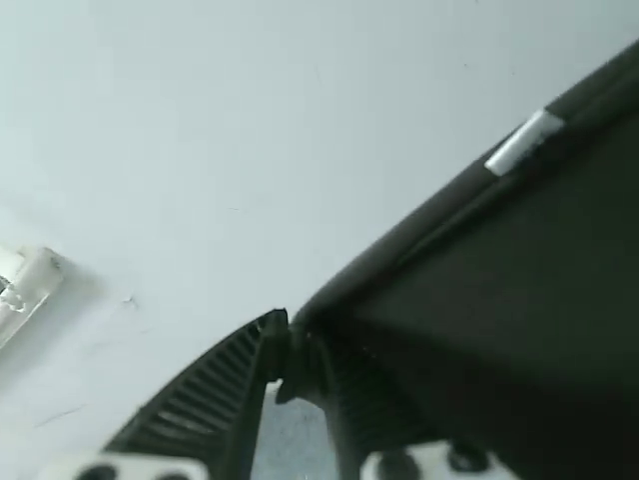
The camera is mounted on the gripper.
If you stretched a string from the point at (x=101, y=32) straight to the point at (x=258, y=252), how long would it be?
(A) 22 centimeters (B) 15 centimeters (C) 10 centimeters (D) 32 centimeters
A
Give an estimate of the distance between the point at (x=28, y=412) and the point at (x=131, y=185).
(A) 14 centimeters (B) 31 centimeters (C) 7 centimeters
B
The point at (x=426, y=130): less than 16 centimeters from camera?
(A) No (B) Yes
A
